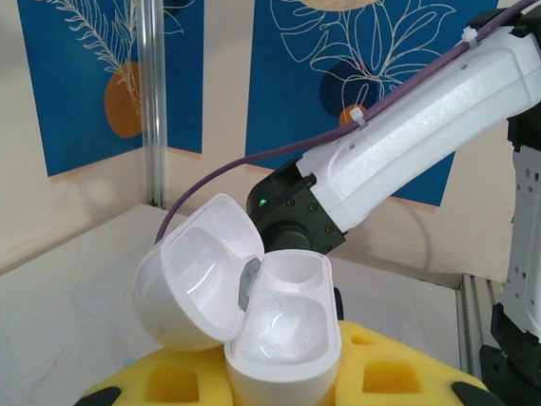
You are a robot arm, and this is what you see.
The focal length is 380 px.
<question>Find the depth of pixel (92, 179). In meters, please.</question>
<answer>0.775 m</answer>
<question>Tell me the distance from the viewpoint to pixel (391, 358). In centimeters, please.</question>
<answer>6.8 cm</answer>
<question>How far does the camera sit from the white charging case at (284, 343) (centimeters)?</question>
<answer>6.4 cm</answer>
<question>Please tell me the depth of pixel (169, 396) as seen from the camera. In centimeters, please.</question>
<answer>7.0 cm</answer>
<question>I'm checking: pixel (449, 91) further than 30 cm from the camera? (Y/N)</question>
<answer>N</answer>
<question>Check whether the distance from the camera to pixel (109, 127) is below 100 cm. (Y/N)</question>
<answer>Y</answer>
